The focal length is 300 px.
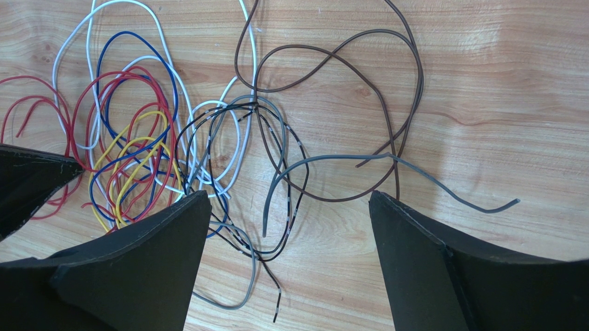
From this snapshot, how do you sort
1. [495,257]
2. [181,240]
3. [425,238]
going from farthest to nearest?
[181,240] > [425,238] > [495,257]

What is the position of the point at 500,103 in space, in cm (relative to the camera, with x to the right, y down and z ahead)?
(11.2, -3.4, 16.3)

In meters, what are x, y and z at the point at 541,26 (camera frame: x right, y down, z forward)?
(0.127, -0.071, 0.154)

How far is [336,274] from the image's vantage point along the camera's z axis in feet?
0.650

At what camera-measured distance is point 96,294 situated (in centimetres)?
6.3

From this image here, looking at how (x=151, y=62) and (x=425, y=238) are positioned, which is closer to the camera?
(x=425, y=238)

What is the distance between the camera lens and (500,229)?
6.61 inches

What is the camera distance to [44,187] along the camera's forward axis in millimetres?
225

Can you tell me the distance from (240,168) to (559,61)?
0.191 meters

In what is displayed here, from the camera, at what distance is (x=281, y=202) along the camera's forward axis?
20.6cm

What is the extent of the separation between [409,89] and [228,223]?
14.5cm

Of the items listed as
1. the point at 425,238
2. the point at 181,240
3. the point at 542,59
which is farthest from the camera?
the point at 542,59

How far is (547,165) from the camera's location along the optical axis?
0.521ft

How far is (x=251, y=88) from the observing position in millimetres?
194

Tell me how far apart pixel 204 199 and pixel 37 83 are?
24.6 centimetres

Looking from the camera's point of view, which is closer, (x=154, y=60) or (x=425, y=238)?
(x=425, y=238)

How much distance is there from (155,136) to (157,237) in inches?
6.40

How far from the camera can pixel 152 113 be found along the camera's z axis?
221 millimetres

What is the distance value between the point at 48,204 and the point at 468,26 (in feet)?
1.195

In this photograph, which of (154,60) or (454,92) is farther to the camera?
(154,60)

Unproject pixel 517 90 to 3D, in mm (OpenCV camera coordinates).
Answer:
(119, -40, 160)

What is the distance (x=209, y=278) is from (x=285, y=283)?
0.204 ft

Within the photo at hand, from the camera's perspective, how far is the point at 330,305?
20.1 centimetres
